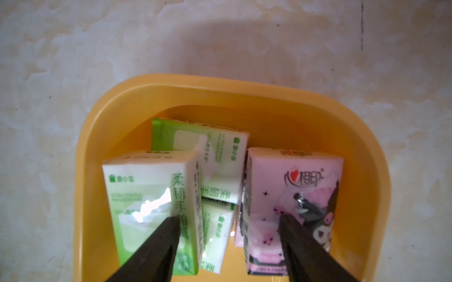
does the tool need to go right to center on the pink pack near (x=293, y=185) Yes
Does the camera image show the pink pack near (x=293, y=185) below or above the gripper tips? Above
